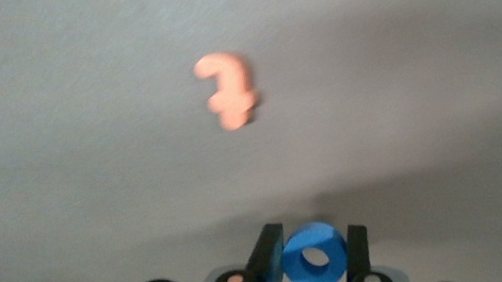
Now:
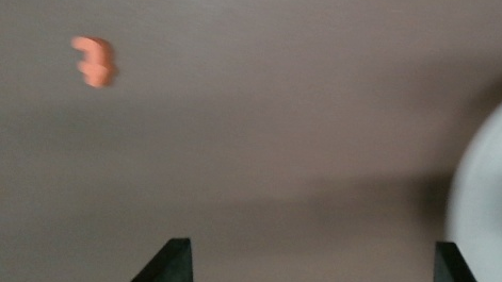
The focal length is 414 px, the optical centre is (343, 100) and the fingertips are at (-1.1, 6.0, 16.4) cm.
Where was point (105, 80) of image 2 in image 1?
[246, 116]
